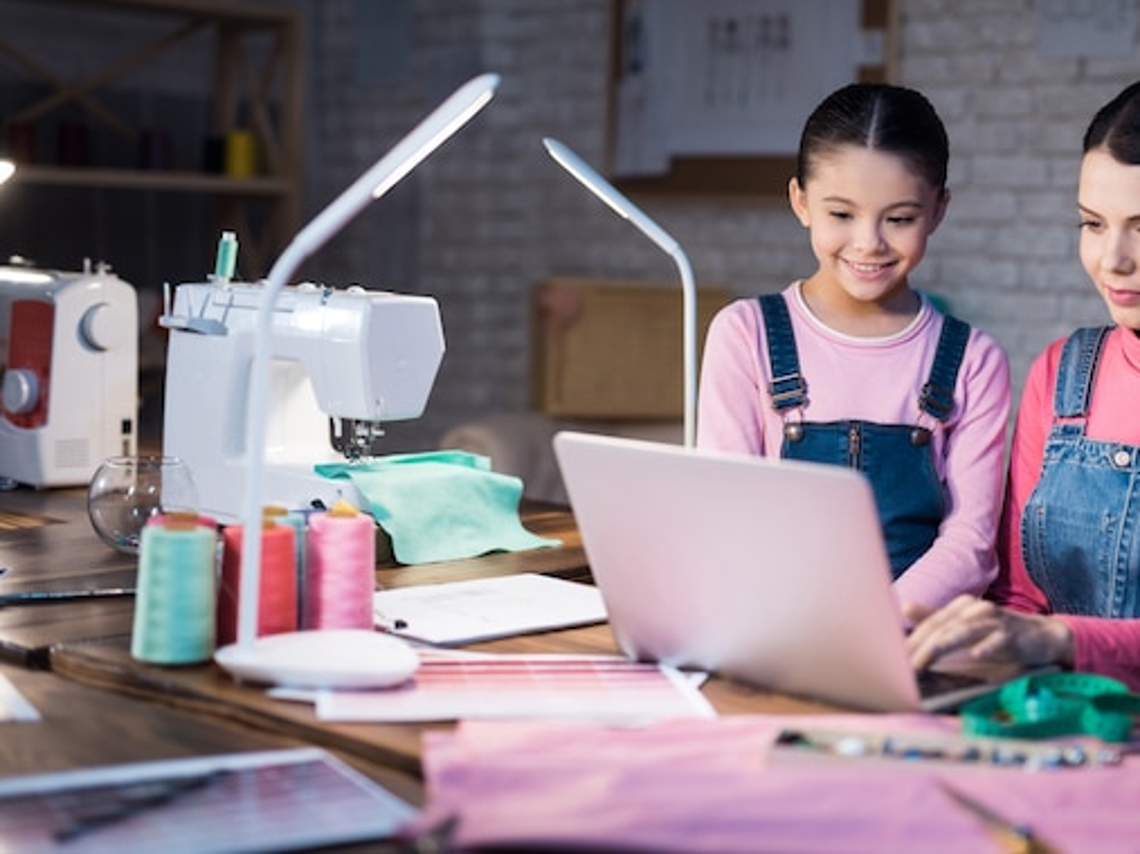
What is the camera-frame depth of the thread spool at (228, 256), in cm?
241.2
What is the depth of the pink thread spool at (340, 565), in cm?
171.6
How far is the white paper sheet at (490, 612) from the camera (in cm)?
192.7
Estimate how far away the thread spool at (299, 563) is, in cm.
171.3
